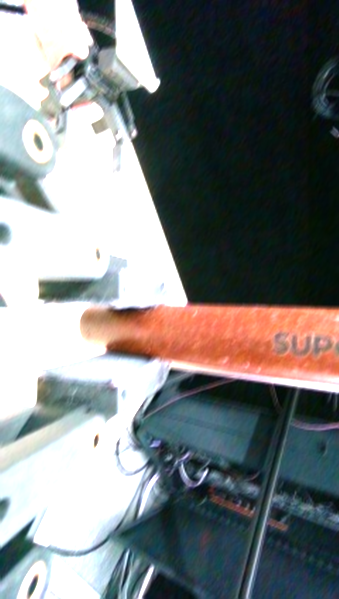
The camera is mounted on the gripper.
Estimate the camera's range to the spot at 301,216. 1011 mm
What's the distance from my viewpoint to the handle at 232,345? 78 mm
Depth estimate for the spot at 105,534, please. 1452 mm
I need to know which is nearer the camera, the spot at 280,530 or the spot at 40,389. the spot at 40,389
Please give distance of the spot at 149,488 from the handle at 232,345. 1929 mm
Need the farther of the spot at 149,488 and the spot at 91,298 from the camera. the spot at 149,488
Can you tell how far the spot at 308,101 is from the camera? 820 mm
